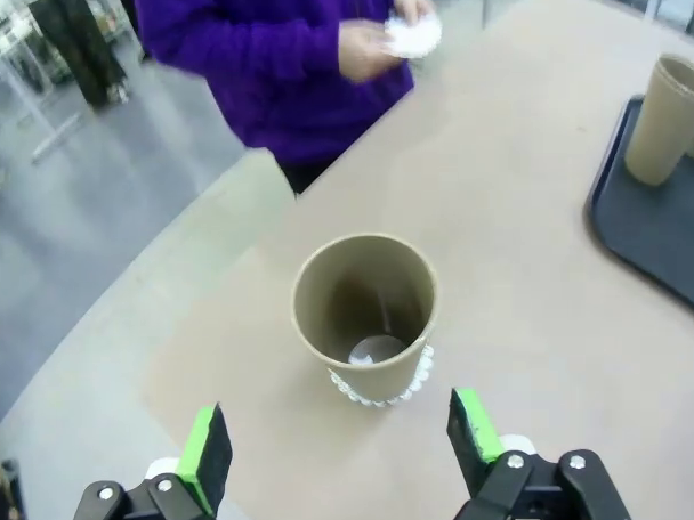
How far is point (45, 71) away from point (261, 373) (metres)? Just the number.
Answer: 3.492
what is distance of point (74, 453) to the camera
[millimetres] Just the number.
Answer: 1123
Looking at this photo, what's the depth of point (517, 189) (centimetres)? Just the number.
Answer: 45.0
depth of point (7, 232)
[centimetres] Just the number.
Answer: 180.0
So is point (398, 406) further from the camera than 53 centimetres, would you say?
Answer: no
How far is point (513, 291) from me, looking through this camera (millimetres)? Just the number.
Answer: 388
